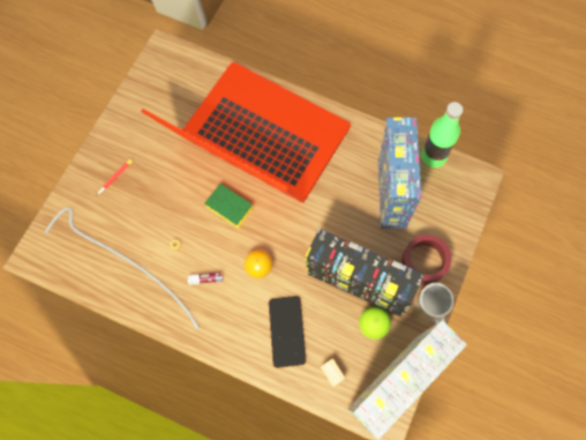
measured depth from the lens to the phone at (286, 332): 1.2 metres
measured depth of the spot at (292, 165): 1.3 metres
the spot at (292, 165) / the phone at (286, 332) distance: 0.4 metres
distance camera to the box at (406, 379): 0.9 metres
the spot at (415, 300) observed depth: 1.2 metres
